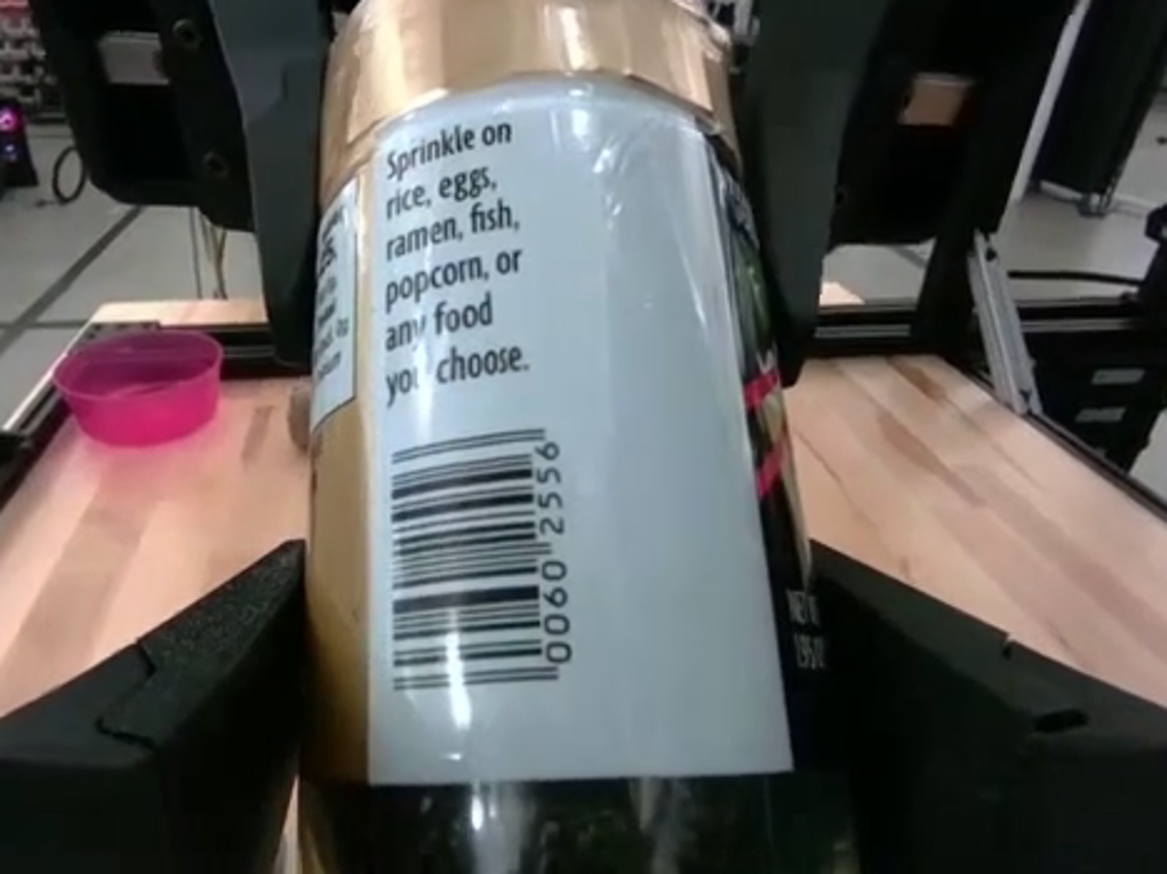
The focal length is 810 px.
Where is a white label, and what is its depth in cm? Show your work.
Position in the image: (551, 425)
Endpoints: (373, 435), (745, 424)
Size in the image = √((745 - 373)² + (435 - 424)²) = 372 px
Real size ≈ 3.7 cm
Depth = focal length × real size / size in the image = 810 × 3.7 / 372 = 8.1 cm
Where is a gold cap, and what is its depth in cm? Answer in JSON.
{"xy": [511, 36], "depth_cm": 9.5}
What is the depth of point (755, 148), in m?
0.116
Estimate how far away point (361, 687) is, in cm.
7.7
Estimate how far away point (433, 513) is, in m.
0.077
